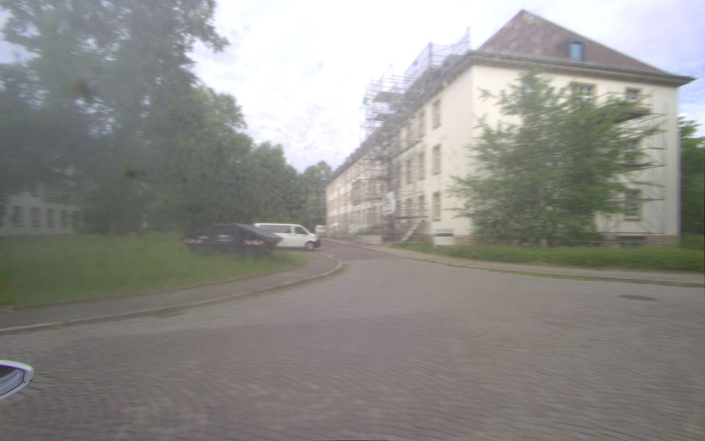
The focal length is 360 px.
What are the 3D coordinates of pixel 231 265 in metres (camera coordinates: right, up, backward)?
(-4.07, -1.25, -12.11)

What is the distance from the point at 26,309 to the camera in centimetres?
709

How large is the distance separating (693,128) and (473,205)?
31.9 m

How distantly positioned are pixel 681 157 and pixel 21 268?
43.5m

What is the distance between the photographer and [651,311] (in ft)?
22.1

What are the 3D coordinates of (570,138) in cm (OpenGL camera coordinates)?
(1038, 404, -1717)

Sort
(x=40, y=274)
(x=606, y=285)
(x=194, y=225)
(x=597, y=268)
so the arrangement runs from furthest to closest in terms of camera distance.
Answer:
(x=194, y=225) → (x=597, y=268) → (x=606, y=285) → (x=40, y=274)

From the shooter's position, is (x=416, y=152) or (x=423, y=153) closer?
(x=423, y=153)

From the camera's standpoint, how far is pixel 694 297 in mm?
8616

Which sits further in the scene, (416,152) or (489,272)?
(416,152)

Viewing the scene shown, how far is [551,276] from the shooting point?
513 inches

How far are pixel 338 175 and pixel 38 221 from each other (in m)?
45.8

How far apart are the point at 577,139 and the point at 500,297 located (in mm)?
13008

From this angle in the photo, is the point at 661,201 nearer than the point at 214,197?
Yes

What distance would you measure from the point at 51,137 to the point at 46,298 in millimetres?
22160

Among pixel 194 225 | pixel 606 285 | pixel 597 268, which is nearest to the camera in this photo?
pixel 606 285

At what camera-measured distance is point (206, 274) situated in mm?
10509

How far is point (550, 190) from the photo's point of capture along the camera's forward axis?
16.6 m

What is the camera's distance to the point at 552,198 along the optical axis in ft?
55.4

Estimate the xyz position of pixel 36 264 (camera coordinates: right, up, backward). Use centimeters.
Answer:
(-734, -82, -836)

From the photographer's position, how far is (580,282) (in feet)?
36.9

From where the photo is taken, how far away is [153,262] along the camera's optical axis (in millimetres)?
10963

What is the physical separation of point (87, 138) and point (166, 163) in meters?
5.06
